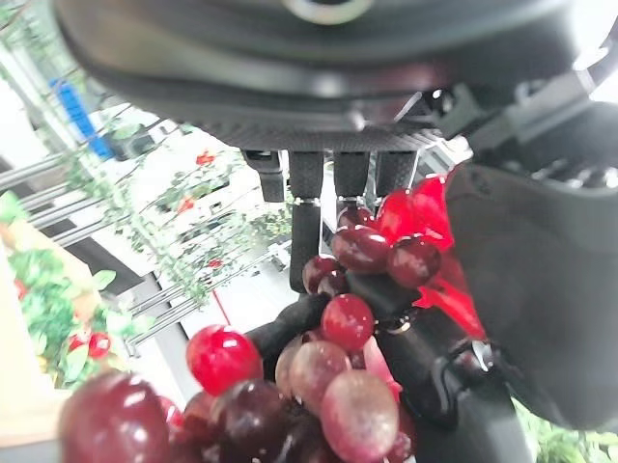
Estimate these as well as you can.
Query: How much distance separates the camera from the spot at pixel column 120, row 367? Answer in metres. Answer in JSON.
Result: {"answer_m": 0.680}
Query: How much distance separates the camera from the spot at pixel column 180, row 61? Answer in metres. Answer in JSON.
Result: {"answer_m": 0.048}
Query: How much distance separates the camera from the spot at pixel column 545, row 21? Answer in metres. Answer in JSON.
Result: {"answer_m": 0.042}
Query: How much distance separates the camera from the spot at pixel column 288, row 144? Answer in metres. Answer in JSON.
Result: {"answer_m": 0.082}
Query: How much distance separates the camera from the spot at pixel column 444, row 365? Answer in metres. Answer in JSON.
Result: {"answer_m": 0.094}
